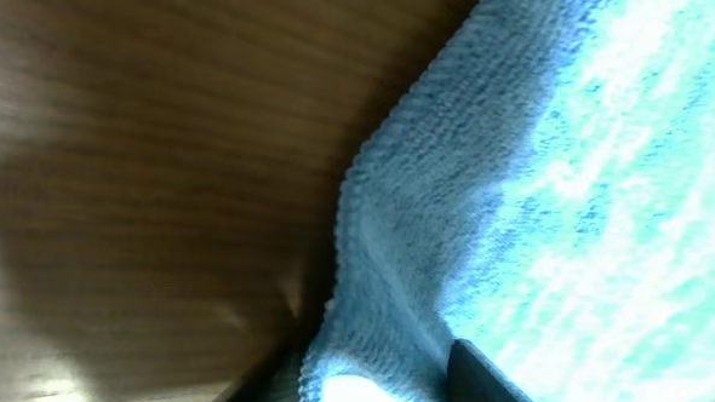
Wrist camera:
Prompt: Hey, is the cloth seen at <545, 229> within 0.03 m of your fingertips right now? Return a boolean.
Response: False

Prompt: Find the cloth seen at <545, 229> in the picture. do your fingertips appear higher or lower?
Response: Lower

